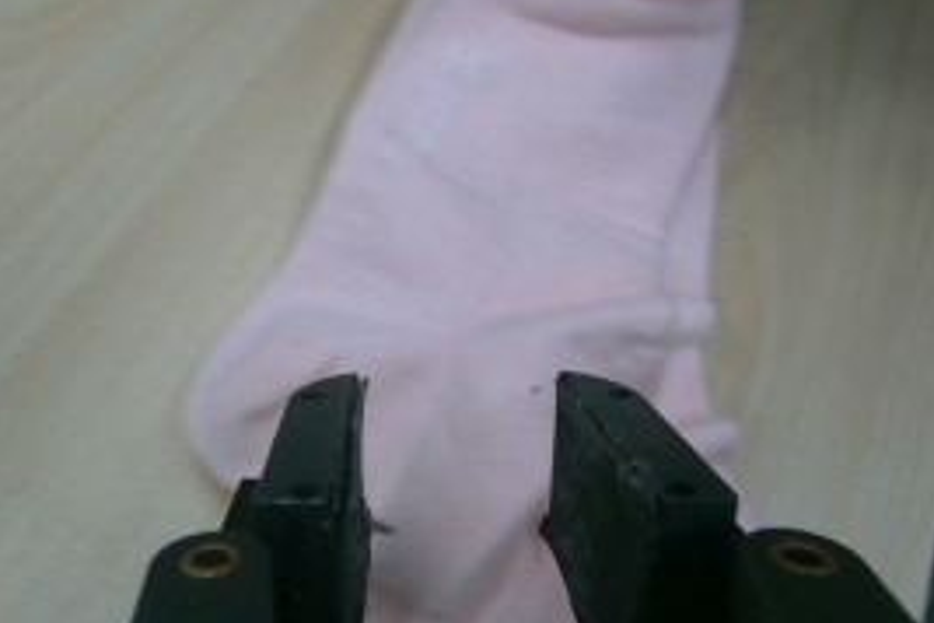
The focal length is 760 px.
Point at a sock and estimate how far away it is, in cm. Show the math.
Location: (529, 222)
Edge pixels: (329, 180), (709, 396)
Span in pixels = √((709 − 329)² + (396 − 180)²) = 437 px
Actual span ≈ 10.6 cm
Distance from the camera = focal length × actual span / span in pixels = 760 × 10.6 / 437 = 18.4 cm
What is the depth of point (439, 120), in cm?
20.2
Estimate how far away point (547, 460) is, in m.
0.163
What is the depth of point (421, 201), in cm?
19.0
